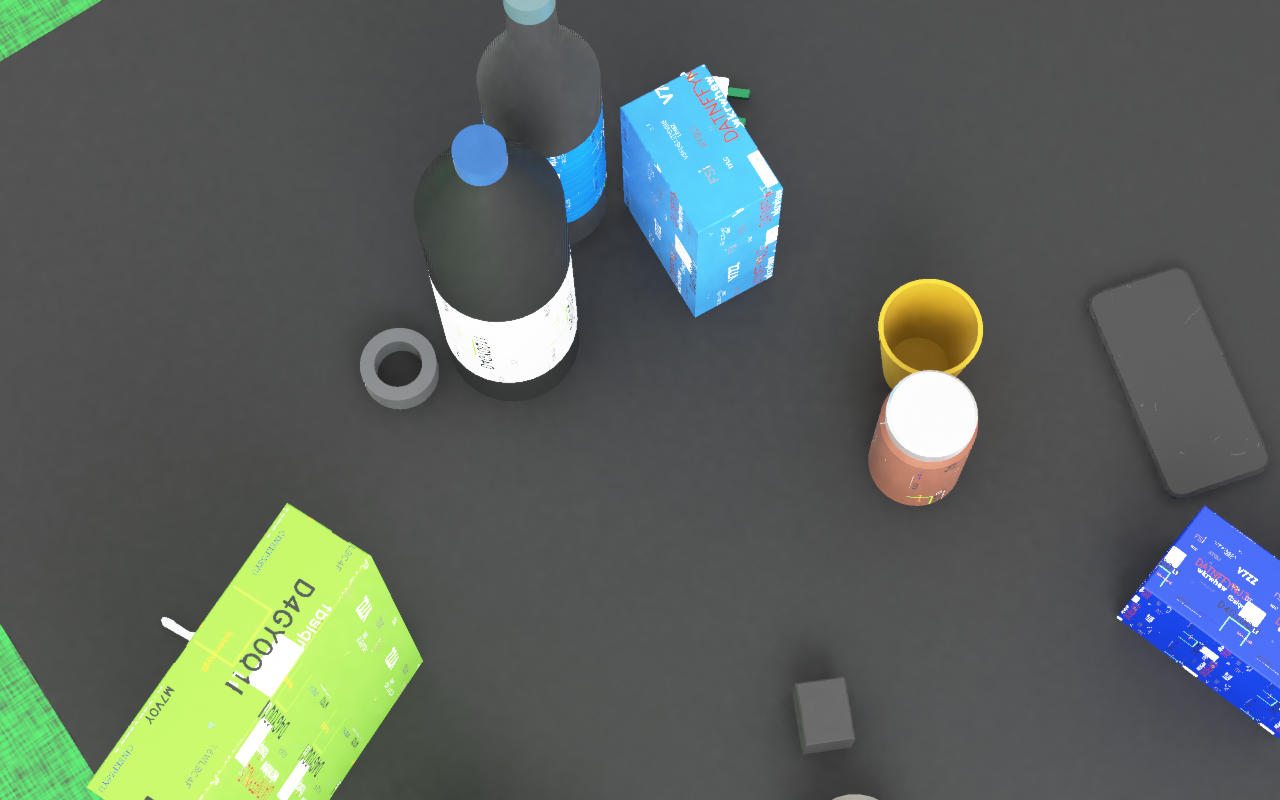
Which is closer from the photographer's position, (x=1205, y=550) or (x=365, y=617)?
(x=365, y=617)

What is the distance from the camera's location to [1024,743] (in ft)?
4.811

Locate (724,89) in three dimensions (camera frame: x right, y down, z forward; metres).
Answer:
(0.059, -0.215, 1.595)

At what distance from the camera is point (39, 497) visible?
152.3 centimetres

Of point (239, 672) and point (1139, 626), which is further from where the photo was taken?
point (1139, 626)

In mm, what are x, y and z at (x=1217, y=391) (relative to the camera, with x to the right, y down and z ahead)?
(384, -6, 1529)

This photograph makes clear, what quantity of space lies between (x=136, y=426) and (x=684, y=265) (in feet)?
1.254

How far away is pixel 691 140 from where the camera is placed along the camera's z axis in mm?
1432

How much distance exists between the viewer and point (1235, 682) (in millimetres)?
1434

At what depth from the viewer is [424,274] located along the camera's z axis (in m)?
1.570

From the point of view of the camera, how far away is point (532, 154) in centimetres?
132.7

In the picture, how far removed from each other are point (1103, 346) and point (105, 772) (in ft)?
2.375

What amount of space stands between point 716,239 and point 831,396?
0.160 m

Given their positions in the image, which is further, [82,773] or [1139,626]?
[82,773]

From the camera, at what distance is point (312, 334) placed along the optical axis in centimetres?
155.7

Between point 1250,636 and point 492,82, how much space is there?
0.569 metres

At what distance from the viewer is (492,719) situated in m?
1.475
